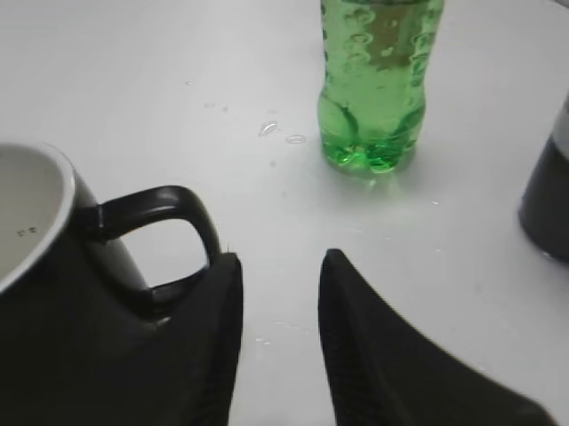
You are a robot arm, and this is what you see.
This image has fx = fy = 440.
- From the camera's point of view, how much farther is point (115, 37) than point (167, 211)? Give it in centimeters. Roughly is fine. Digits only.
= 31
